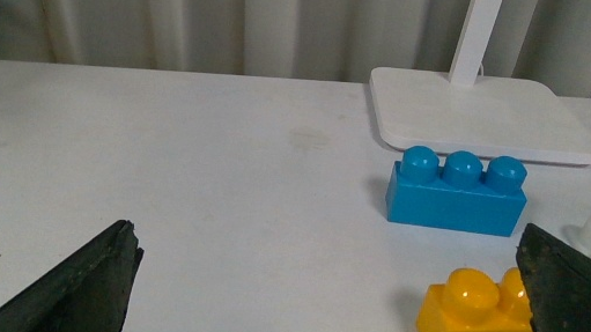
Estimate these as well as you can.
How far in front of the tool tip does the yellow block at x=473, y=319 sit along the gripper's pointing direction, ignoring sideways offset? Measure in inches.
Approx. 3.4 inches.
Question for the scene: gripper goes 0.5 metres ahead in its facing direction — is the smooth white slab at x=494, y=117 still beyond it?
no
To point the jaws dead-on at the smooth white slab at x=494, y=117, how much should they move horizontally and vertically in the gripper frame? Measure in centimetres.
You'd move 21.7 centimetres to the right and 14.3 centimetres down.
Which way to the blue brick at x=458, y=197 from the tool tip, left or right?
The blue brick at x=458, y=197? right.
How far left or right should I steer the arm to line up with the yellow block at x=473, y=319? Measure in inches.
Probably 3.6 inches to the right.
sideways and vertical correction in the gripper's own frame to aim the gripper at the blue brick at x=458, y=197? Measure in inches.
The sideways and vertical offset from the gripper's axis to the blue brick at x=458, y=197 is 4.9 inches to the right and 5.2 inches down.
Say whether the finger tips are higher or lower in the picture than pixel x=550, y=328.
The finger tips are higher in the picture.
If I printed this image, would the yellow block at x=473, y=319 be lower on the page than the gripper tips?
Yes.
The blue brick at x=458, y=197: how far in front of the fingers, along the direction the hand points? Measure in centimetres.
20.1 centimetres.
